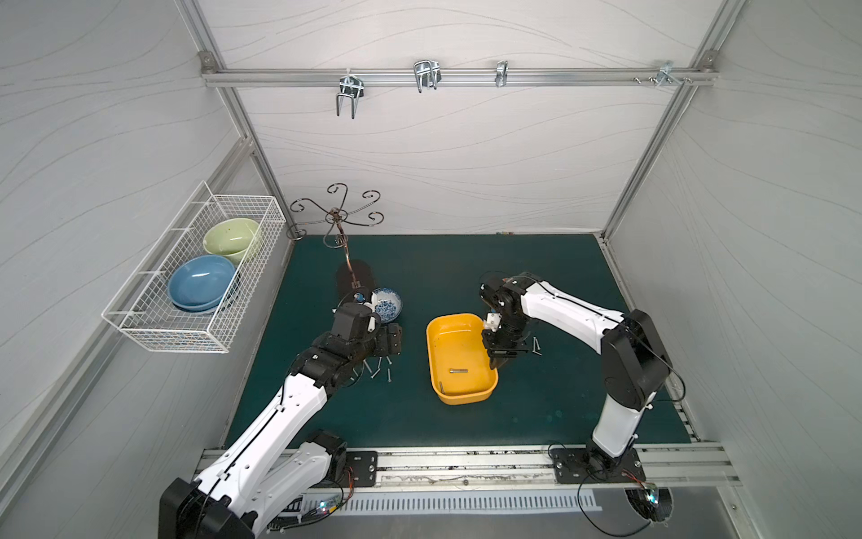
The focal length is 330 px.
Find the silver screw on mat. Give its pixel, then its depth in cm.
(379, 367), 90.9 cm
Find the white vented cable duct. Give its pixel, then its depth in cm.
(528, 501), 71.7 cm
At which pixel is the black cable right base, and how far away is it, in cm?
(553, 443), 76.3 cm
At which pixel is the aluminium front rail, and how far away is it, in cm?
(445, 467), 76.7 cm
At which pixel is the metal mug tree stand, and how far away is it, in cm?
(337, 235), 92.8 cm
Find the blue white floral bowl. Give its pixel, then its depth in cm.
(389, 303), 102.8 cm
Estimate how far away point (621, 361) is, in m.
0.477
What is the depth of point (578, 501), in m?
0.662
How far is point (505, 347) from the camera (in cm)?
75.7
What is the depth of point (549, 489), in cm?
73.5
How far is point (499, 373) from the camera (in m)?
0.807
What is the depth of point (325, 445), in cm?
64.5
